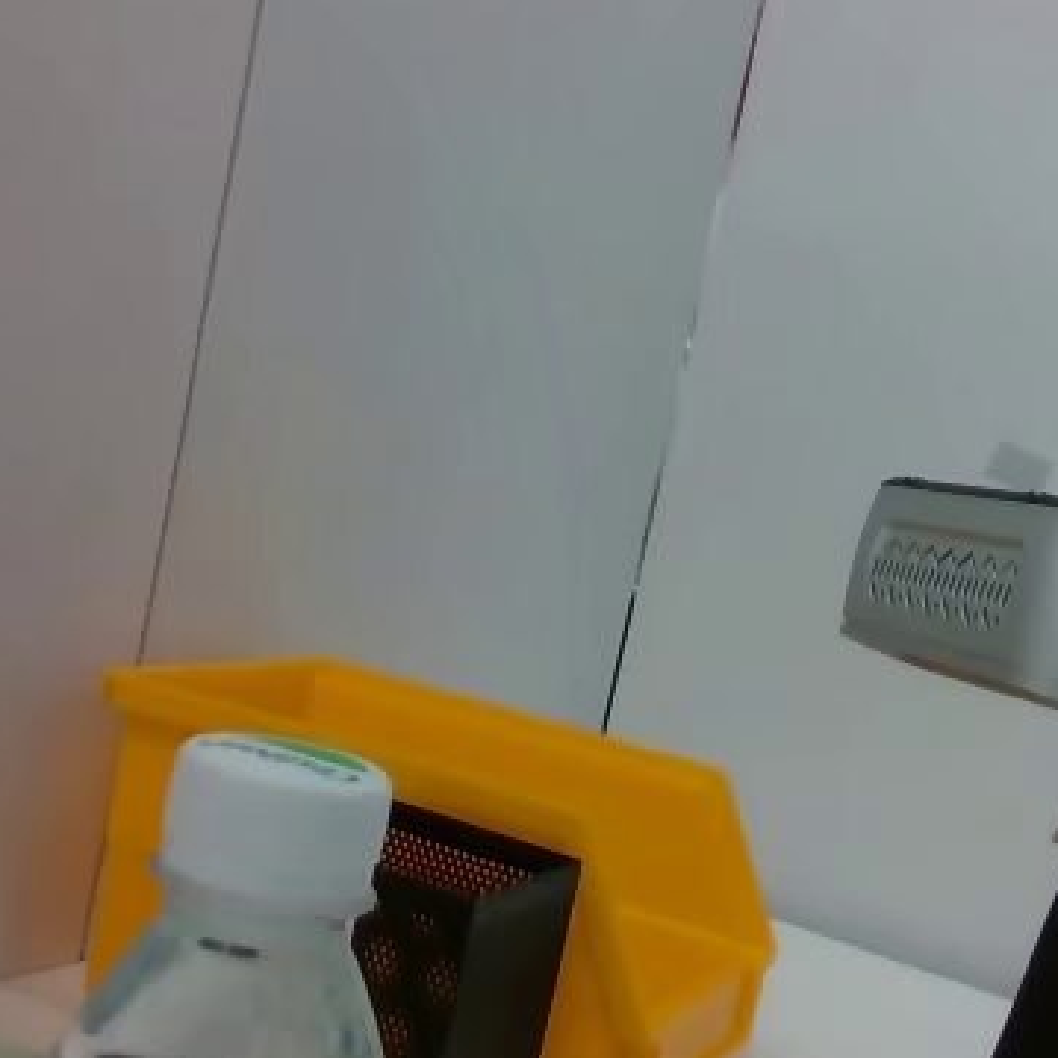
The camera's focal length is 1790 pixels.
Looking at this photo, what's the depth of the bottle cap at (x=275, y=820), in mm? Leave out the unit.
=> 249
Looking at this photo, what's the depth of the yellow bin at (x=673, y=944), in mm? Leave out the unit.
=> 679
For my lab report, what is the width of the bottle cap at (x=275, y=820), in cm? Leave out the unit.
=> 3
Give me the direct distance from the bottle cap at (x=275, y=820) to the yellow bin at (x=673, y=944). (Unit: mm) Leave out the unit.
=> 448
